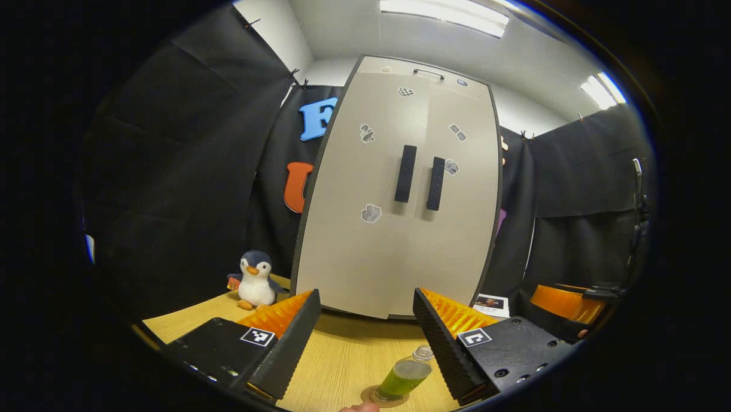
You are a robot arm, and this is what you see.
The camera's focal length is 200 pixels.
Query: How far off is the spot at pixel (255, 100) from whoever took this picture (centimeters)?
Result: I'd say 60.3 cm.
Query: How far off is the spot at pixel (267, 226) from whoever took this picture (centimeters)?
Result: I'd say 65.9 cm.
Query: How far off is the spot at pixel (479, 139) from whoever took this picture (centimeters)?
Result: I'd say 32.5 cm.
Query: How far off is the spot at pixel (266, 189) from whoever took this picture (centimeters)?
Result: I'd say 67.6 cm.
Query: How far off is the spot at pixel (464, 88) from whoever took this picture (centimeters)?
Result: I'd say 34.9 cm.
Query: How far off is the spot at pixel (518, 228) from whoever took this picture (centimeters)?
Result: I'd say 45.9 cm.
